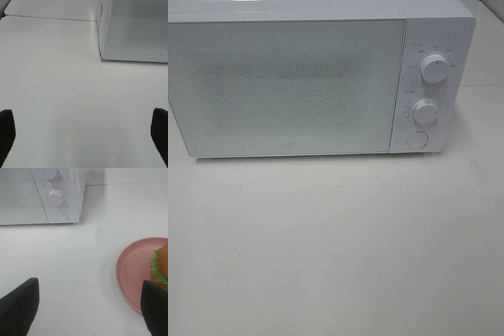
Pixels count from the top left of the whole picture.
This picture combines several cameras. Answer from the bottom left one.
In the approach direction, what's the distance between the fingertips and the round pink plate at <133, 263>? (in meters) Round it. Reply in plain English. The fingertips would come level with the round pink plate at <133, 263> after a forward move of 0.27 m.
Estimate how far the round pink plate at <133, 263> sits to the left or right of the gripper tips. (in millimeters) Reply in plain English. The left/right gap between the gripper fingers and the round pink plate at <133, 263> measures 106 mm to the right.
